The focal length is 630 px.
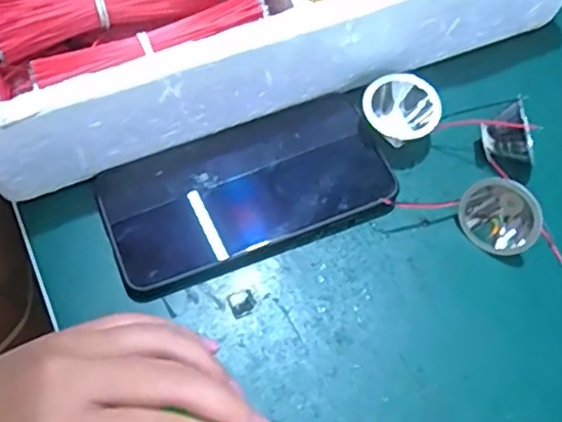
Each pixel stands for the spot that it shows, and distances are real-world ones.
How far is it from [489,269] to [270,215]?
5.06 inches

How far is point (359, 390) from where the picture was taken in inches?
13.03

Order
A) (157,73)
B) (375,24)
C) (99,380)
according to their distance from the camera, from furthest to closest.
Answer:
1. (375,24)
2. (157,73)
3. (99,380)

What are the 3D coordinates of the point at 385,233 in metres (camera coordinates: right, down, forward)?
(0.061, 0.013, 0.369)

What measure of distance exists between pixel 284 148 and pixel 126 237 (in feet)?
0.348

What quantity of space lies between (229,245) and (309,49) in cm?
11.7

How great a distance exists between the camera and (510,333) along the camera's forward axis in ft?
1.146

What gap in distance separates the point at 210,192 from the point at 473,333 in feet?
0.546

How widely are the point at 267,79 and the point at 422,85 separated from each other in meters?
0.092

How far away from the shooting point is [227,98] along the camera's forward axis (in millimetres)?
356

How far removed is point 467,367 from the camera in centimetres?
34.0

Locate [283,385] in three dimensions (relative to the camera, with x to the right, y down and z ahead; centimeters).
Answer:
(0.1, 9.2, 33.1)

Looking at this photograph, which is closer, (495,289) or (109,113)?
(109,113)

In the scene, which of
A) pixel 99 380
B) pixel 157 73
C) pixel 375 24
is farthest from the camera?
pixel 375 24

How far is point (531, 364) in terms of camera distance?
34.4 cm

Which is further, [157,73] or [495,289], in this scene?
[495,289]

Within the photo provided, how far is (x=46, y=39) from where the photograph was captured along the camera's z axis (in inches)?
13.94

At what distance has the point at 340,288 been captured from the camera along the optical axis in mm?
354

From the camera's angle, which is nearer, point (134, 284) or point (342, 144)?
point (134, 284)

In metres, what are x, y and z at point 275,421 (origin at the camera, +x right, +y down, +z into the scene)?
(-0.003, 0.108, 0.323)

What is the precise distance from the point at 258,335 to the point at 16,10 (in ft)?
0.724

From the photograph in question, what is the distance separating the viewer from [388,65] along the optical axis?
1.298ft

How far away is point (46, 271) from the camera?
1.187 feet
